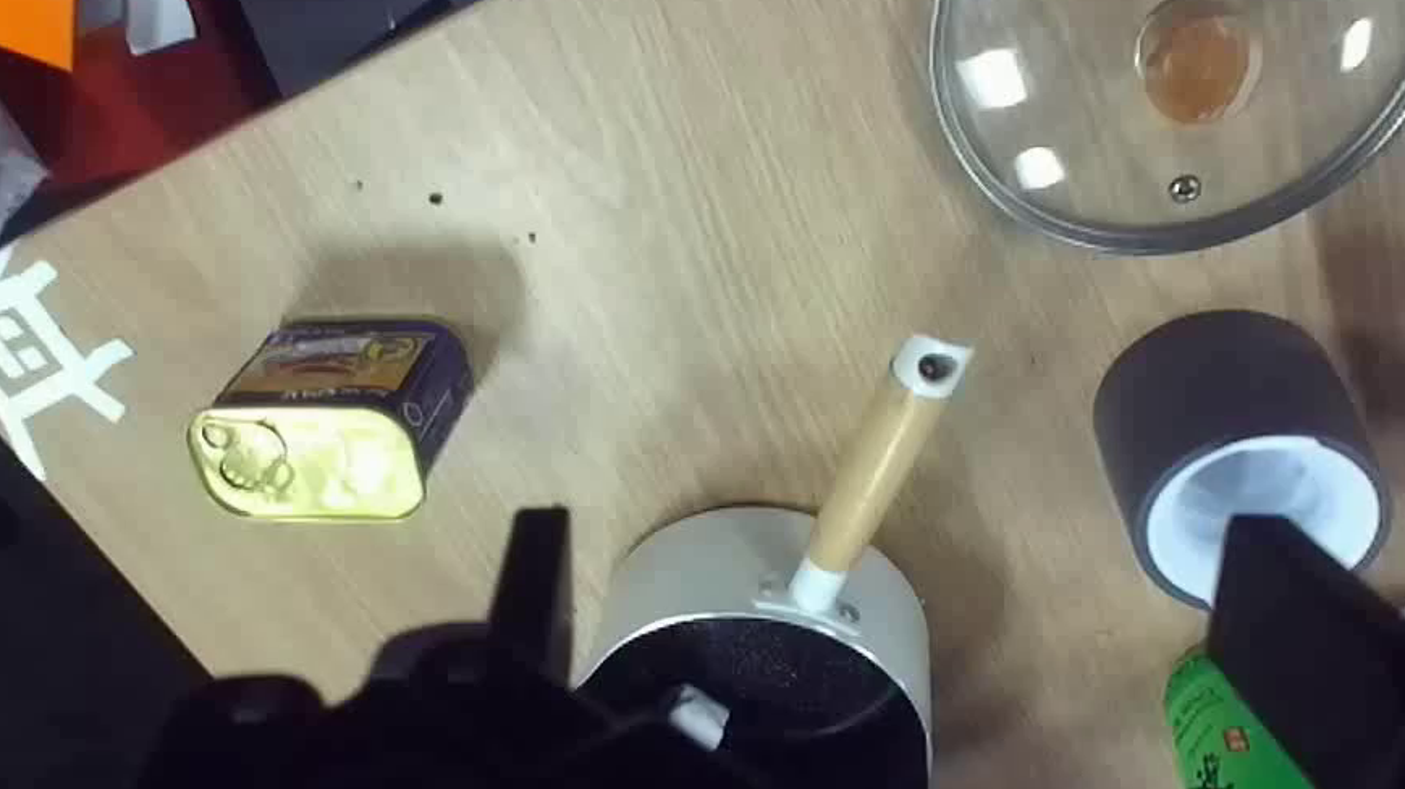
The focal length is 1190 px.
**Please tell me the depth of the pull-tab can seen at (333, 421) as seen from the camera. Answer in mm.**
475

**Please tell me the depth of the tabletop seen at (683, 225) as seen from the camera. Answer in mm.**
490

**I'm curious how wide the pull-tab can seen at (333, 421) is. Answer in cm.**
10.7

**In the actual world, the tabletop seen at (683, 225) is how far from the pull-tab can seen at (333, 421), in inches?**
6.4

